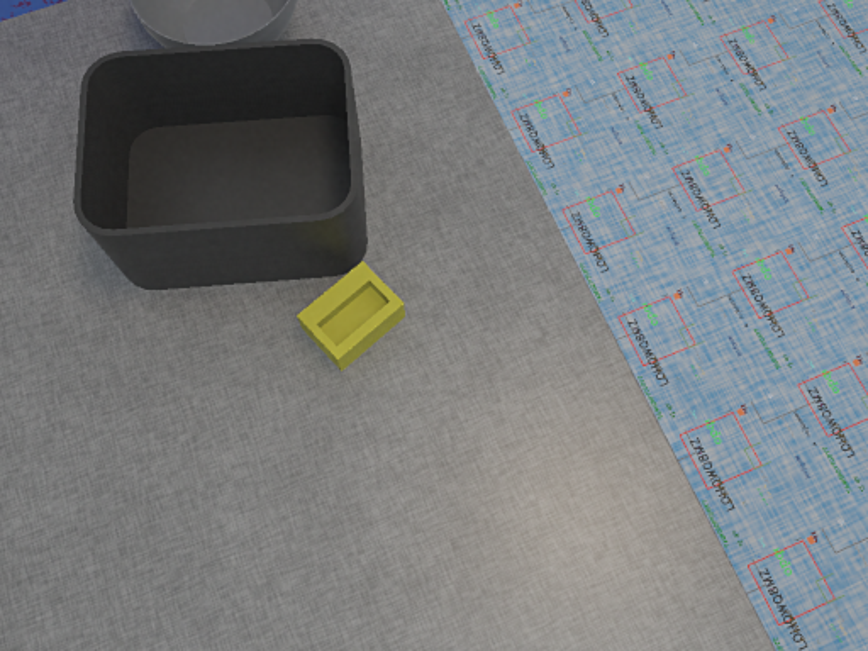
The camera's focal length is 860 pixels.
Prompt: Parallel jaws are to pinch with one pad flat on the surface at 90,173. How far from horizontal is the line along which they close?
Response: 1°

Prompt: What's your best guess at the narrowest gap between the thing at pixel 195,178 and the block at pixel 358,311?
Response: 1.1cm

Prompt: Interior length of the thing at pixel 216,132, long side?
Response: 19.0cm

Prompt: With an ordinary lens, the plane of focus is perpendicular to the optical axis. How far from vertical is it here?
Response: 70°

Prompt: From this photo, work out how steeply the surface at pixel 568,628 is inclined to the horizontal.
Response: 0°

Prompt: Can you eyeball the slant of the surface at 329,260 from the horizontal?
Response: 90°

